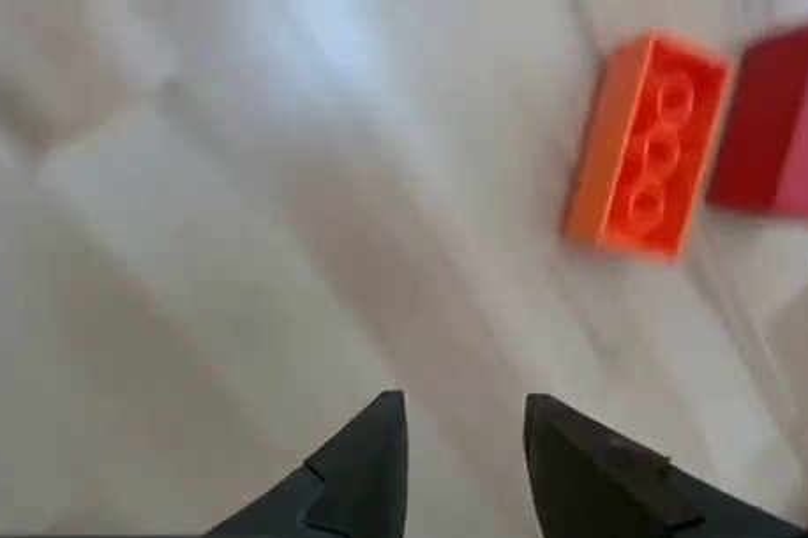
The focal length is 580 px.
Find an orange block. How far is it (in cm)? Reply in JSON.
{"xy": [648, 149], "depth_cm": 18.0}
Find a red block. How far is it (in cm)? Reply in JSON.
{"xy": [800, 113], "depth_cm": 17.9}
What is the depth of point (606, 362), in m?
0.211
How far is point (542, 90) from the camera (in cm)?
18.4
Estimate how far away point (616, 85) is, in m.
0.178
